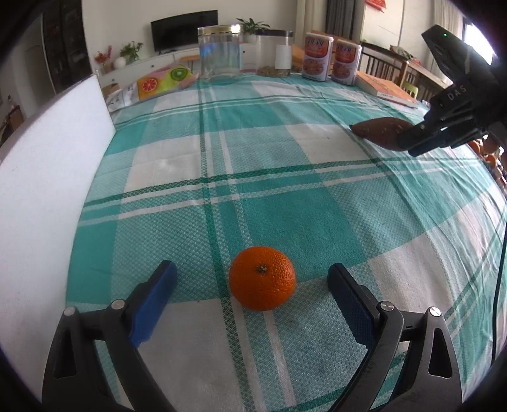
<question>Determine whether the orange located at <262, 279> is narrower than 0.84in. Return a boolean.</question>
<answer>false</answer>
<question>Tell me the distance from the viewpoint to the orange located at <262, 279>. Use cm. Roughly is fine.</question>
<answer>9cm</answer>
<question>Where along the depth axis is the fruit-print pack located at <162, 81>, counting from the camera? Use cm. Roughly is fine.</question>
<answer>28cm</answer>
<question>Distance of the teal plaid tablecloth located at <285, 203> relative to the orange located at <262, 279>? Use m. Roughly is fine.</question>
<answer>0.07m</answer>
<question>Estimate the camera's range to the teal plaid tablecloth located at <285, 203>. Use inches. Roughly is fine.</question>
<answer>6in</answer>
